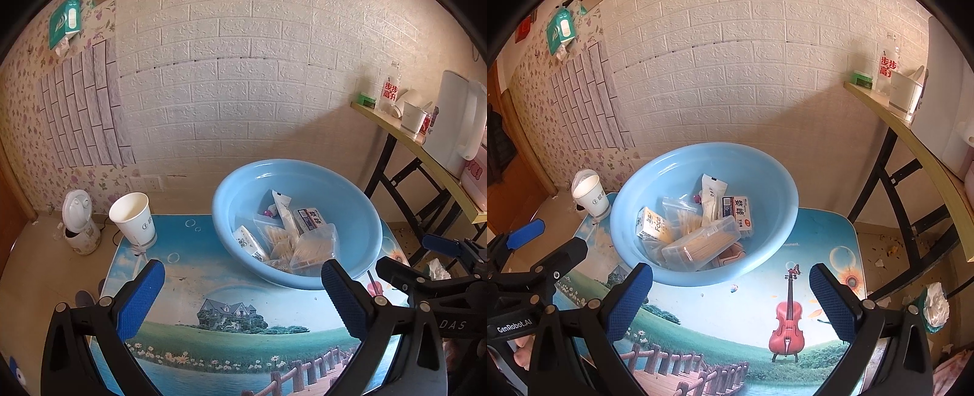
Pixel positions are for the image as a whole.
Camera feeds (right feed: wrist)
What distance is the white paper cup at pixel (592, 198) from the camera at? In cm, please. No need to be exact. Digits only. 30
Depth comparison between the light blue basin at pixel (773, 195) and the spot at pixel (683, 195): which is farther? spot at pixel (683, 195)
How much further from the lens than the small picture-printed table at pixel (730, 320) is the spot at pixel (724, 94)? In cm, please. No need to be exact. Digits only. 34
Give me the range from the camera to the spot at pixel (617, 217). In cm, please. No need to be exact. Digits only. 22
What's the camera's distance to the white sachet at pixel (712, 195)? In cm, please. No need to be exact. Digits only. 32
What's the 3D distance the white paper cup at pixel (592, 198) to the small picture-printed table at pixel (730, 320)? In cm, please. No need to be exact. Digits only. 34
